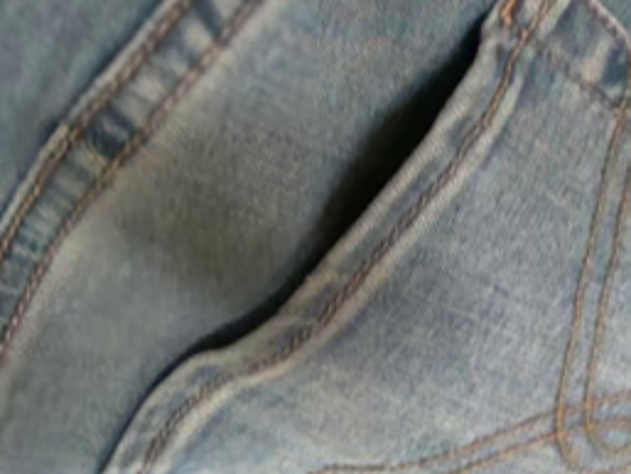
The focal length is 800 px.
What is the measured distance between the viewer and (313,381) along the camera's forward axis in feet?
0.705

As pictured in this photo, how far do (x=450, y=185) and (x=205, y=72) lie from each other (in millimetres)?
66

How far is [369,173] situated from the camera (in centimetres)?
20.3

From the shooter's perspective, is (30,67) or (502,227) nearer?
(30,67)

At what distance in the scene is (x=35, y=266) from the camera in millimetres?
194

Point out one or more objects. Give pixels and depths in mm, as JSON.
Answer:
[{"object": "stitched back pocket", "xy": [521, 349], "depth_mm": 225}]

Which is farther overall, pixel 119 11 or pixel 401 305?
pixel 401 305

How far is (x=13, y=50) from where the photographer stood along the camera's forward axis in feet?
0.597

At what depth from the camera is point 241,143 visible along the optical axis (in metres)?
0.196

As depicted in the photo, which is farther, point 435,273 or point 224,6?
point 435,273

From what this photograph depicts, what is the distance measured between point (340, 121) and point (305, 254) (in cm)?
3.4

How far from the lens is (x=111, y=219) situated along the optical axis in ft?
0.641

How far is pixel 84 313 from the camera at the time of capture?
0.200 meters

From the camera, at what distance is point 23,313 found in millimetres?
196

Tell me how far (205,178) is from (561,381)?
11.9 centimetres

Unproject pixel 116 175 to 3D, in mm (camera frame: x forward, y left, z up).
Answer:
(193, 43, 14)

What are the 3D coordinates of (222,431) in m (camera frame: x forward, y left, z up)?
(0.213, 0.023, -0.050)

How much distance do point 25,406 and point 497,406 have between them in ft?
0.403
